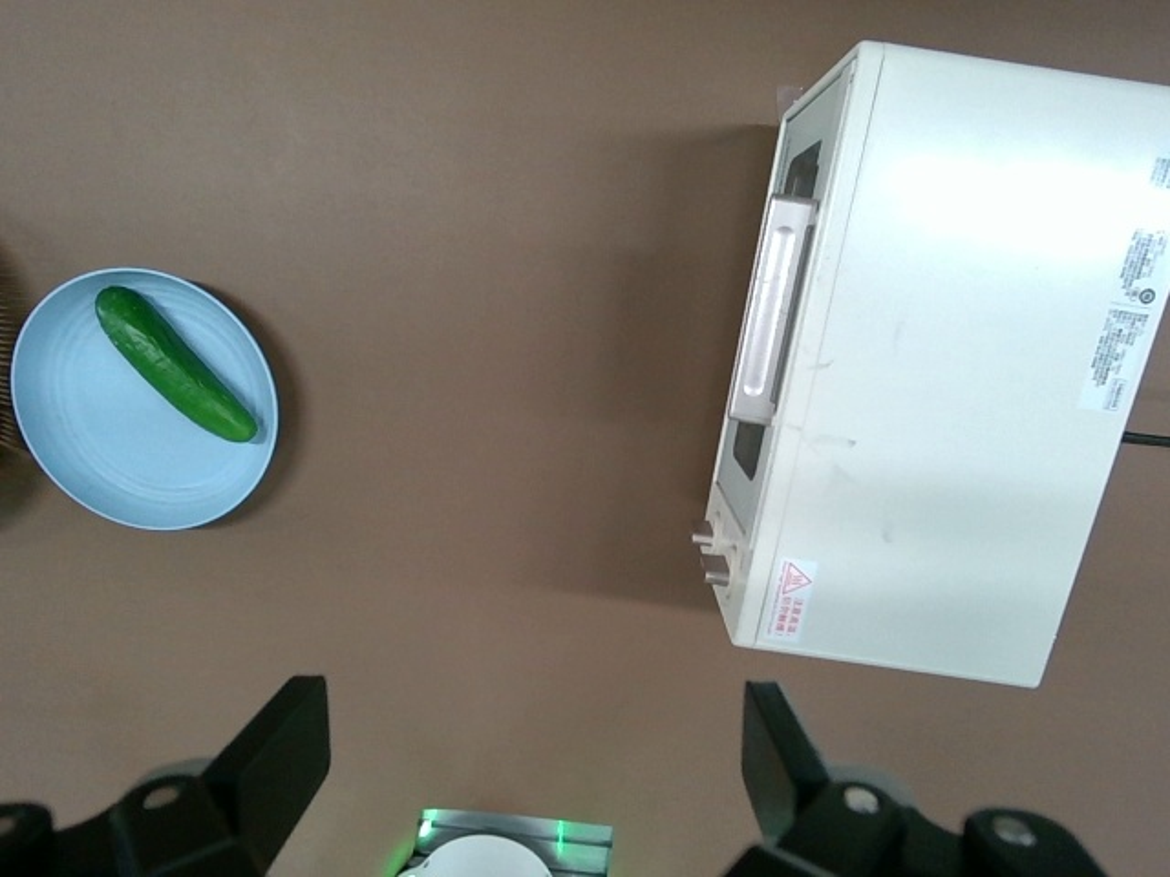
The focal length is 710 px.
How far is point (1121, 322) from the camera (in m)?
0.40
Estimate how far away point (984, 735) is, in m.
0.69
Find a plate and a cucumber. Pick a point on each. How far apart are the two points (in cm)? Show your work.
Plate: pixel (116, 446), depth ≈ 62.3 cm
Cucumber: pixel (136, 327), depth ≈ 56.7 cm
Offset in the image plane ≈ 11.2 cm
Depth offset = 62.3 - 56.7 = 5.6 cm
Distance = sqrt(offset in the image plane^2 + depth offset^2) = sqrt(11.2^2 + 5.6^2) = 12.5 cm
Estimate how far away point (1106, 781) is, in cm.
70.1
